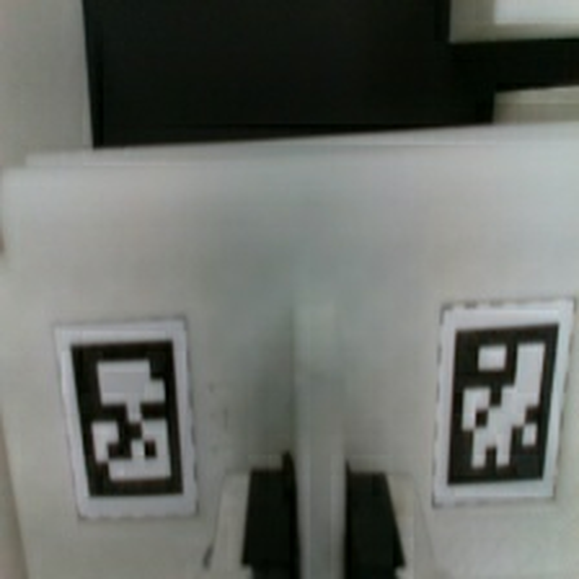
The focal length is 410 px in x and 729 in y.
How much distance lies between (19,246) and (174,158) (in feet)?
0.104

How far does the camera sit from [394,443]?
0.085m

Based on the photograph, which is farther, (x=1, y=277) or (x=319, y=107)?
(x=319, y=107)

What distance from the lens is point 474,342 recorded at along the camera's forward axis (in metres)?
0.082

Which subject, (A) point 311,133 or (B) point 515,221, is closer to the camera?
(B) point 515,221

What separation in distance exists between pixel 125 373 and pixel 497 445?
0.077 metres

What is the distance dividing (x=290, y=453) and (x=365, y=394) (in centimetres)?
1.7

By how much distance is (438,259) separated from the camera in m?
0.079

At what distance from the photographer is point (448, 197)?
0.255 ft

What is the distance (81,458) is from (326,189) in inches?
2.35

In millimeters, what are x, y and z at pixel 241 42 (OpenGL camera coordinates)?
(-17, 44, -133)

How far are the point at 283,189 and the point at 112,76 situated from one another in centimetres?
8.6

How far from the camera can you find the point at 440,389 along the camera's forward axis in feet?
0.274

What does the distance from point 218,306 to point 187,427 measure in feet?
0.054

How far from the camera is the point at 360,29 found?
133 millimetres

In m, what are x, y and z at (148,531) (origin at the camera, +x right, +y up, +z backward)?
(-0.031, -0.030, -0.088)

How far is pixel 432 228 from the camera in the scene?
7.8 centimetres

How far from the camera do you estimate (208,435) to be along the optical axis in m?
0.085

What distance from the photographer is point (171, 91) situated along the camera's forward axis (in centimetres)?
13.6

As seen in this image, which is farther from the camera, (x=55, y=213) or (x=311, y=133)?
(x=311, y=133)

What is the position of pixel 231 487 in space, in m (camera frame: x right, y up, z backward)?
(-0.012, -0.022, -0.078)
